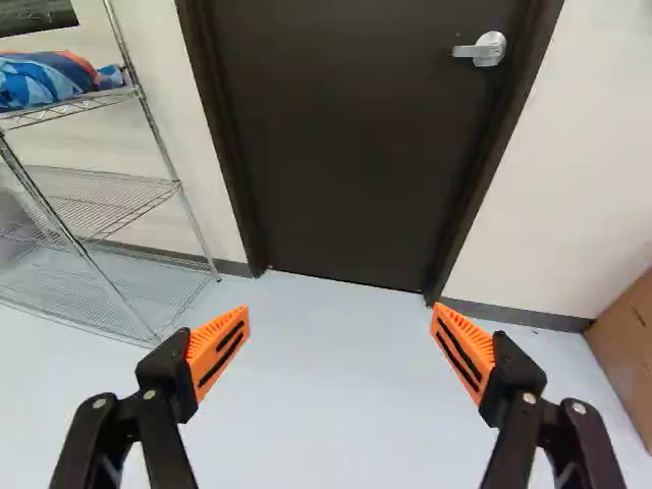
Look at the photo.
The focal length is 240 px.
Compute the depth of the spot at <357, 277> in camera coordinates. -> 47.7 inches
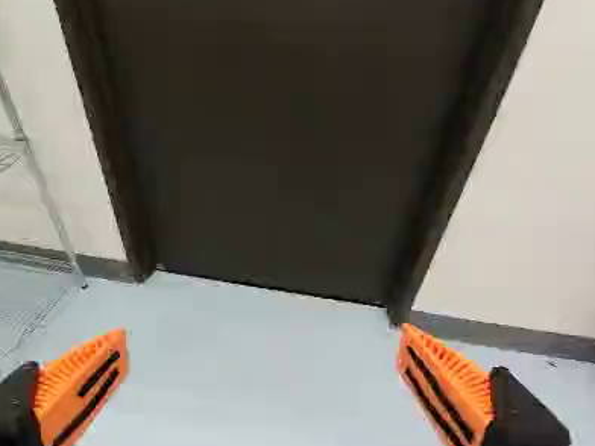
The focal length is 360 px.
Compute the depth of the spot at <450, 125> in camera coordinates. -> 34.1 inches
